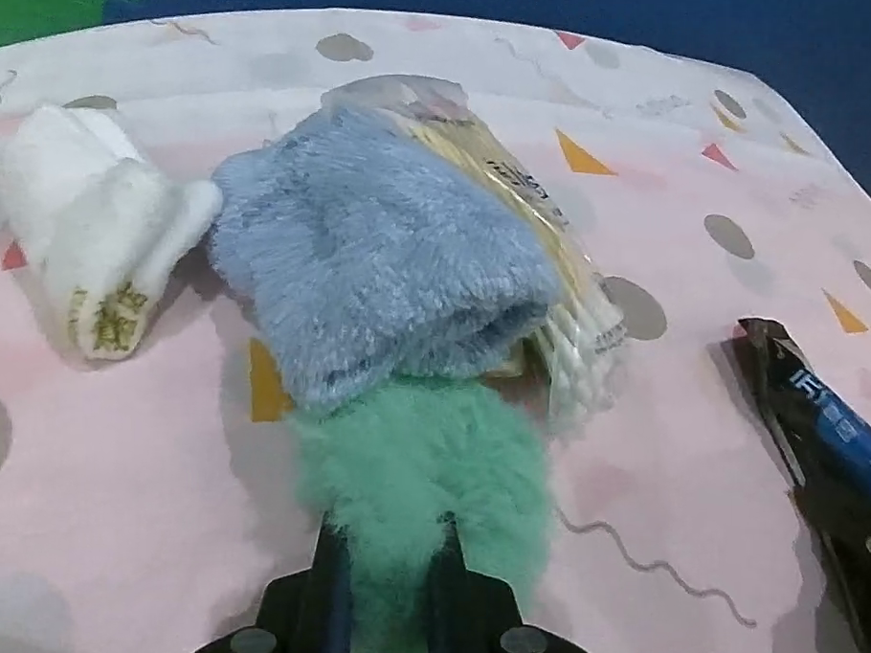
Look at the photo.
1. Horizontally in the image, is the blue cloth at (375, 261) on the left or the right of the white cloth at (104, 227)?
Right.
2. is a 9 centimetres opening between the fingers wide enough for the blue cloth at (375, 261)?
Yes.
